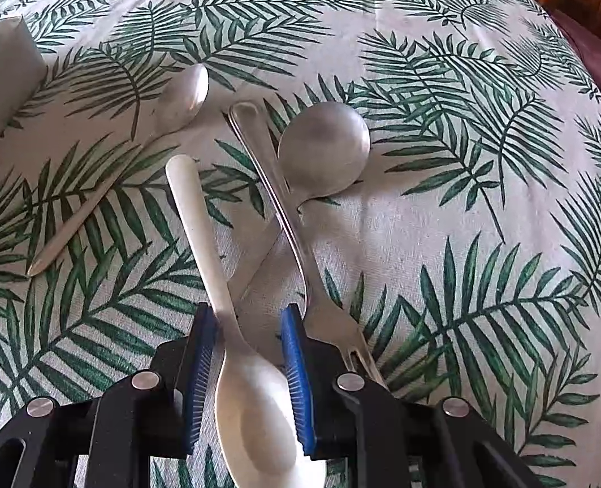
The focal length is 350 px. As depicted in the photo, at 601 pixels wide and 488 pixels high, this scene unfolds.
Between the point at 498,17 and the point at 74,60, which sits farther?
the point at 498,17

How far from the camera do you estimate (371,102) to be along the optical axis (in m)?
0.20

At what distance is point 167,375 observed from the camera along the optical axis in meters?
0.08

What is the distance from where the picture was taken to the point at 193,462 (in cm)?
10.6

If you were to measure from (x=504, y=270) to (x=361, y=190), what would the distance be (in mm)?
84

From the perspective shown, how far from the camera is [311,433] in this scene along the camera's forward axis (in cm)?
7.0

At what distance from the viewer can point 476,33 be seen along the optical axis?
265 millimetres

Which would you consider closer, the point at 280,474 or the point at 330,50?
the point at 280,474

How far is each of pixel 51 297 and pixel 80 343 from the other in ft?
0.09

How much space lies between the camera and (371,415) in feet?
0.23

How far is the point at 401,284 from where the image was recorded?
14.6 centimetres

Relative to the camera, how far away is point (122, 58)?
201 mm

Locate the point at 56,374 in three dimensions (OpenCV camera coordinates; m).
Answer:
(-0.098, 0.056, 0.111)

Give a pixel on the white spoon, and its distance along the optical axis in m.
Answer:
(250, 357), 0.122 m

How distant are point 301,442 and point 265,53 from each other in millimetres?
223

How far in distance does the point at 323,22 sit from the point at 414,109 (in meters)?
0.11

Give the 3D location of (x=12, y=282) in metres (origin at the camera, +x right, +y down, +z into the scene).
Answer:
(-0.137, 0.021, 0.125)

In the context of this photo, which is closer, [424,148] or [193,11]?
[424,148]
